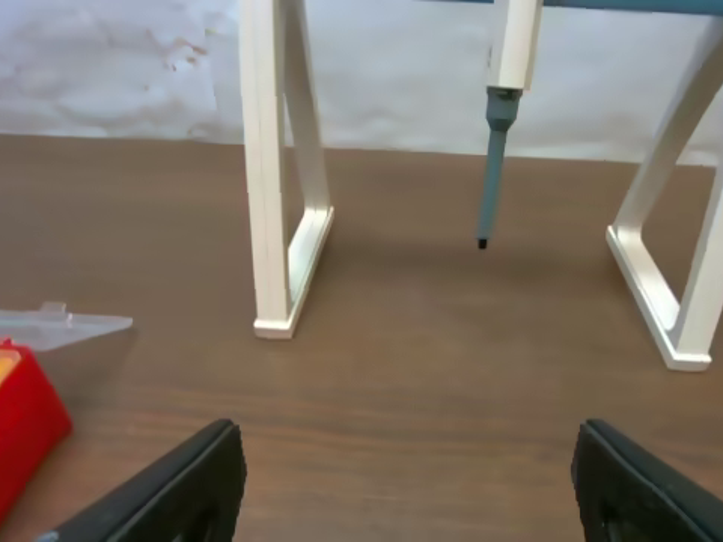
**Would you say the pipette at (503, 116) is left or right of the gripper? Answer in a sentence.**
The side of the gripper that the pipette at (503, 116) is on is the right.

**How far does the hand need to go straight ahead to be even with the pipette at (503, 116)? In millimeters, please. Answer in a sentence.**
In the gripper's forward direction, the gap from the tips to the pipette at (503, 116) measures 194 millimeters.

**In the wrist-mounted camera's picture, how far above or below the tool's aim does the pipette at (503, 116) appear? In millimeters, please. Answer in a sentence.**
In the wrist camera image, the vertical offset of the pipette at (503, 116) from the gripper's pointing line is 24 millimeters up.

